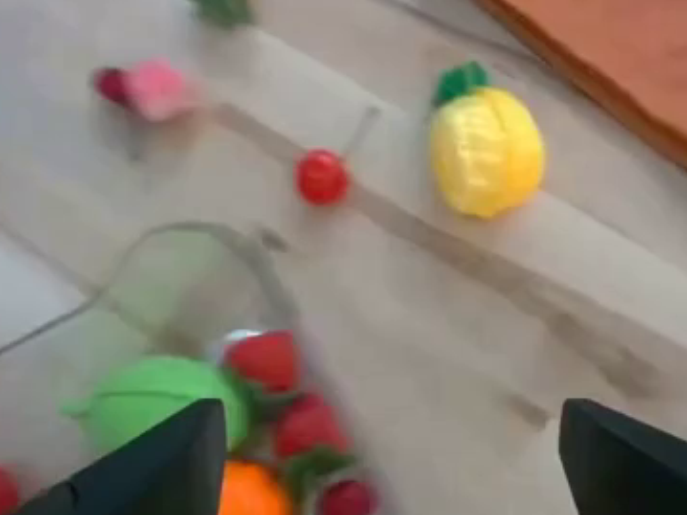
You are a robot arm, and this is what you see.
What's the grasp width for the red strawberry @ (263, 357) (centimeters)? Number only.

3

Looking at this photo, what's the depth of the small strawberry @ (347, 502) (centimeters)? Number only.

25

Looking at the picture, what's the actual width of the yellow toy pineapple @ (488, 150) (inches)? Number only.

2

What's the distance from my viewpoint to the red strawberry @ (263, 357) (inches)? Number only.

11

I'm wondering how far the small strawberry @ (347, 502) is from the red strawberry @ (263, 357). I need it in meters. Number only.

0.07

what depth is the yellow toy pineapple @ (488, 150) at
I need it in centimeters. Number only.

26

